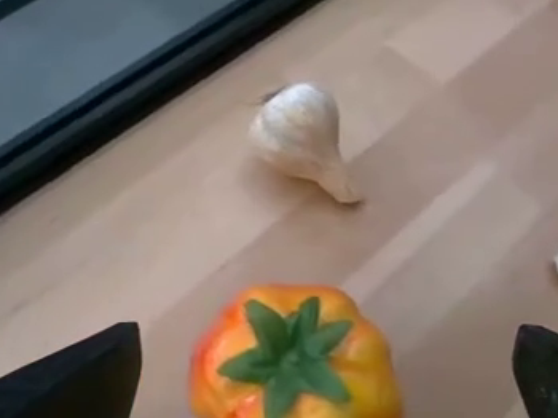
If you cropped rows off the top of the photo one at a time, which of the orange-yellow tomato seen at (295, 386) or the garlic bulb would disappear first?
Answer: the garlic bulb
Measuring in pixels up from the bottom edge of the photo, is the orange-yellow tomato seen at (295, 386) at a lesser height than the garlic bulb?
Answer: yes
